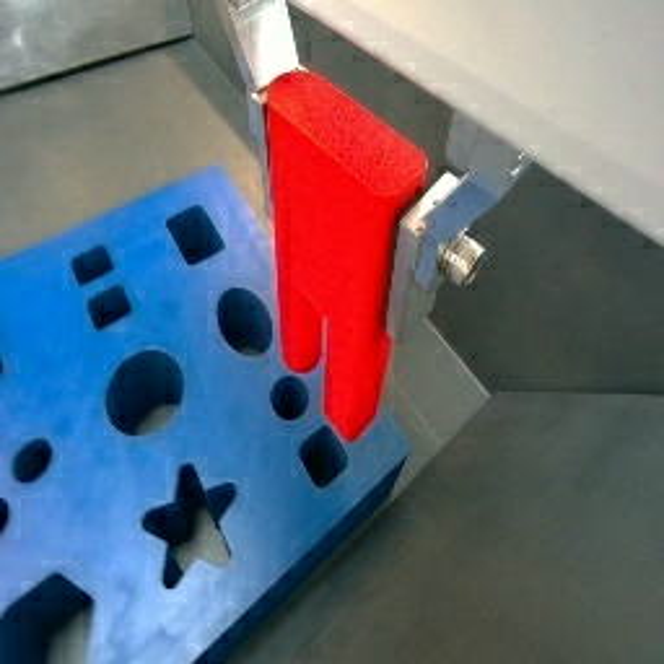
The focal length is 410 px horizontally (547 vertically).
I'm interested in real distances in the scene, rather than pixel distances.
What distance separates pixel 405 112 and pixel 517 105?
0.847 feet

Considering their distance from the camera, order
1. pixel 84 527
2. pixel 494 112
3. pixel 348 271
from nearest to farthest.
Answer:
pixel 494 112, pixel 348 271, pixel 84 527

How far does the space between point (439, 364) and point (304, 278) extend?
19.8cm

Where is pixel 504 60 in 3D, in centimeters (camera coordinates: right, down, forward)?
(3.1, -3.5, 6.9)

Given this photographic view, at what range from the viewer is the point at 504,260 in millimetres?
276

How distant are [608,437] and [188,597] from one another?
22.0cm

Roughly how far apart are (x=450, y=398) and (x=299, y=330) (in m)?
0.170

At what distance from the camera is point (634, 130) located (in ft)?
0.198

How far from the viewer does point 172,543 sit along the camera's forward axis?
0.762 feet

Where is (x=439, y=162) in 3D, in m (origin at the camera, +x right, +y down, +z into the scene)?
(0.085, -0.093, 0.296)

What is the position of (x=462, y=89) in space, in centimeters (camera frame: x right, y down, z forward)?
(2.6, -3.4, 7.6)

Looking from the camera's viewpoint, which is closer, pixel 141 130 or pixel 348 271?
pixel 348 271

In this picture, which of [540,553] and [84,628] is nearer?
[540,553]

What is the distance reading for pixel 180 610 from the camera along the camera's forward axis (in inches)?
7.10

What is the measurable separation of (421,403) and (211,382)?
15.2cm

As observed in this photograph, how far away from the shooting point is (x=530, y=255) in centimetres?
26.2

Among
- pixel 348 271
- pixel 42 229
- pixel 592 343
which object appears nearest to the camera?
pixel 348 271

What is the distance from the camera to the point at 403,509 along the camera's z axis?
0.245 meters

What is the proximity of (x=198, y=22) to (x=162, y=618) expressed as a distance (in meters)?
0.506

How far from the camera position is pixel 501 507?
0.210 meters

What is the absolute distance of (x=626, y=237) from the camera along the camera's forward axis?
0.219 m

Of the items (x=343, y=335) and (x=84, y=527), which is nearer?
(x=343, y=335)

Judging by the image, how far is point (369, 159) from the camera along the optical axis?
0.359 feet
